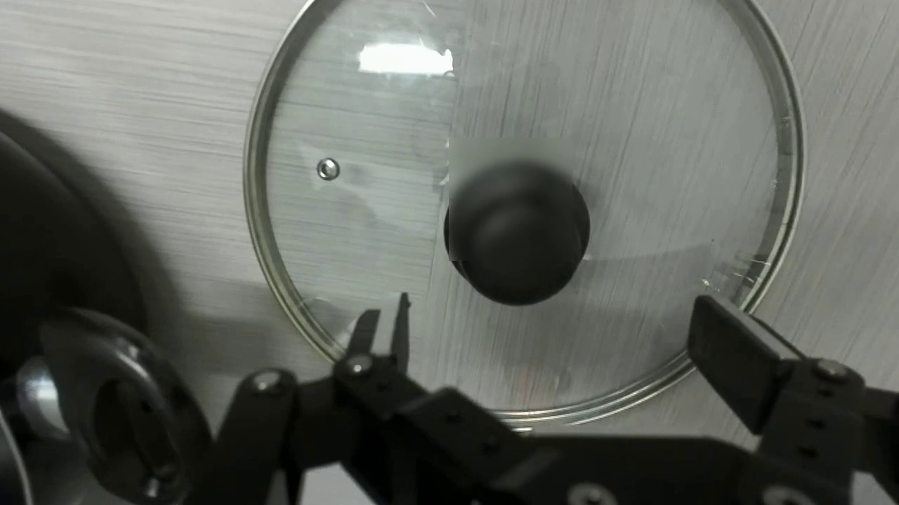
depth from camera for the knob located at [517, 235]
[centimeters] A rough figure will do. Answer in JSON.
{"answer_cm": 21}
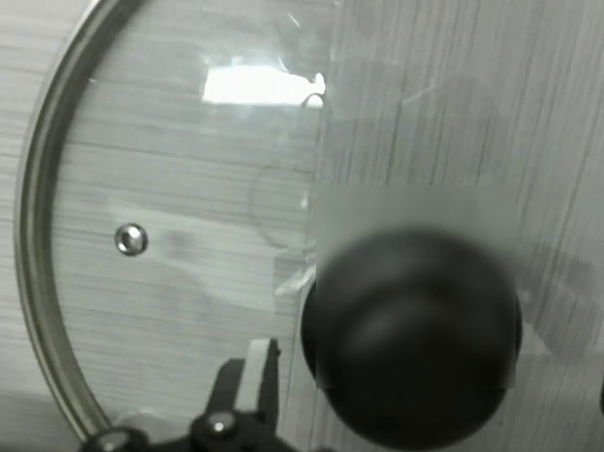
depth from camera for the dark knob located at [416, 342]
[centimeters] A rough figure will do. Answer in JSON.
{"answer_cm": 15}
